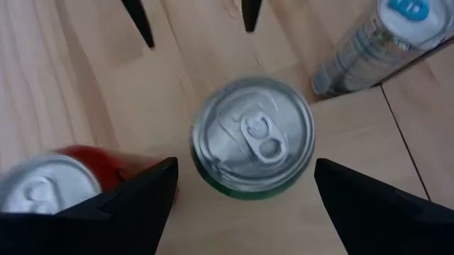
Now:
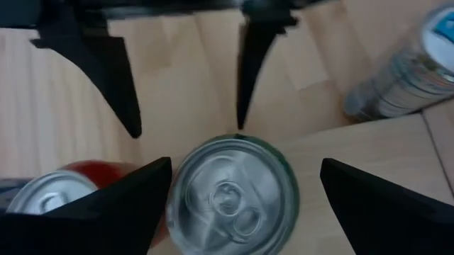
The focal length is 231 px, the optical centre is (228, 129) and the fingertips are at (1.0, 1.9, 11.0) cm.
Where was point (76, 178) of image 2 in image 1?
[70, 162]
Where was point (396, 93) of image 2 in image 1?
[360, 66]
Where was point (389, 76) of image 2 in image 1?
[353, 50]
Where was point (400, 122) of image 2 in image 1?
[364, 95]
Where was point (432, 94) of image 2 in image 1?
[390, 64]
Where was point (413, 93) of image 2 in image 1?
[374, 64]
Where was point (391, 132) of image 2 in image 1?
[357, 105]
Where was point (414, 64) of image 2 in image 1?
[374, 35]
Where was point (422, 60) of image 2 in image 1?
[380, 31]
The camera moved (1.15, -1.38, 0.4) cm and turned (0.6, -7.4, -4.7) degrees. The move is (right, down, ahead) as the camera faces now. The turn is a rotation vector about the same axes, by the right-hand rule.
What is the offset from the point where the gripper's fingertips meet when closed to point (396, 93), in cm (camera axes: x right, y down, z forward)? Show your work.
In image 1: (360, 66)
Lens distortion: small
Corrected for the turn = (360, 66) rotated by (-0.6, 7.4, 4.7) degrees = (408, 76)
Disparity in y = 76 − 93 = -17 px
Pixels from centre = 76 − 129 = -53 px
Depth = (focal length × move down − pixels from centre × move ahead) ÷ disparity = (231 × (-1.38) − (-53) × 0.4) ÷ (-17) = (-318.78 − (-21.2)) ÷ (-17) = -297.58 ÷ (-17) = 17.5 cm
Right of the camera ≈ 12.9 cm
Down from the camera ≈ -2.8 cm
Offset = (right, down, depth) − fingertips = (12.9, -2.8, 17.5) − (1.0, 1.9, 11.0) = (11.9, -4.7, 6.5) cm
Between the fingers? no
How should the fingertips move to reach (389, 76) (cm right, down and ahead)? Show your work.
In image 1: (353, 50)
Lens distortion: small, but the shift is too small to rely on once the turn is undone
Depth by eye ≈ 16.5 cm
Right of the camera ≈ 11.7 cm
Down from the camera ≈ -3.8 cm
Offset = (right, down, depth) − fingertips = (11.7, -3.8, 16.5) − (1.0, 1.9, 11.0) = (10.7, -5.7, 5.5) cm
Between the fingers? no
